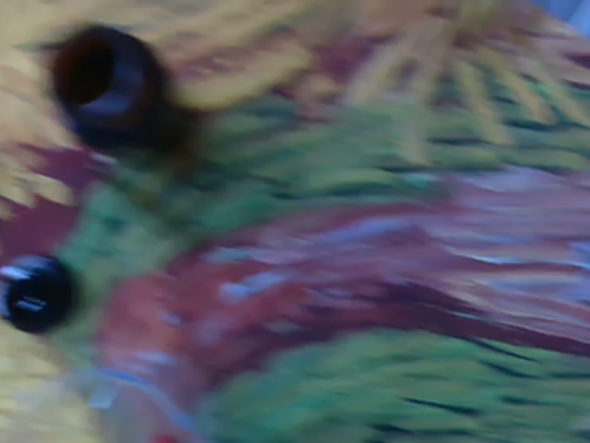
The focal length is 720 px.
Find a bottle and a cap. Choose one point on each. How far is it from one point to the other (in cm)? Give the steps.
Bottle: at (109, 84), depth ≈ 31.9 cm
Cap: at (32, 291), depth ≈ 40.8 cm
Difference across the image ≈ 11.2 cm
Depth difference = 40.8 − 31.9 = 8.9 cm
Distance = √(difference across the image² + depth difference²) = √(11.2² + 8.9²) = 14.3 cm
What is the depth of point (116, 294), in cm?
41.1
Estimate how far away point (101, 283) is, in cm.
41.2
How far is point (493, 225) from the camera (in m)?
0.389
